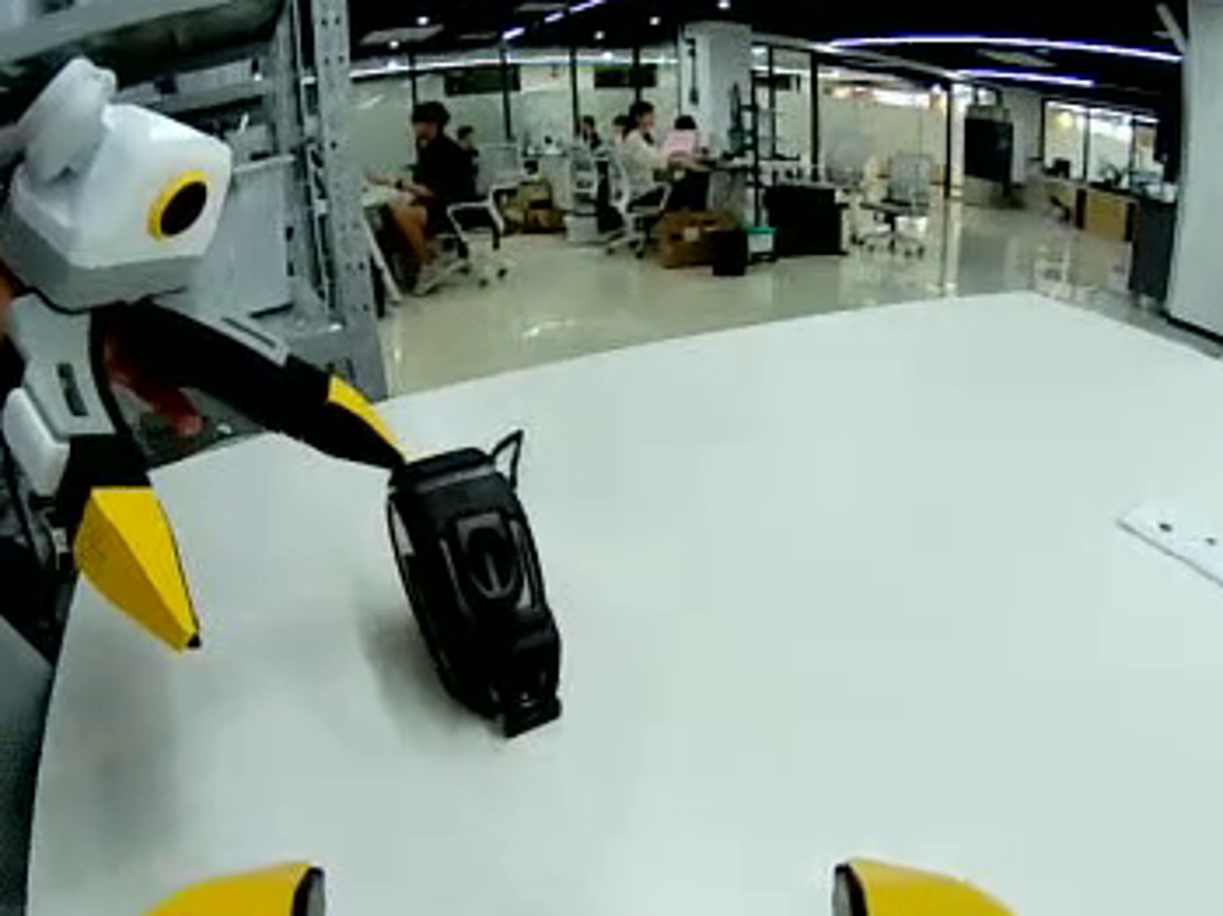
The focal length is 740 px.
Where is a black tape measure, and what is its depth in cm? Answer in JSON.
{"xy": [459, 533], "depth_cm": 25.9}
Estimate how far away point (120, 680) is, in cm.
30.1
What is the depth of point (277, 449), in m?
0.525
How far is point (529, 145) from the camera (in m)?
5.750
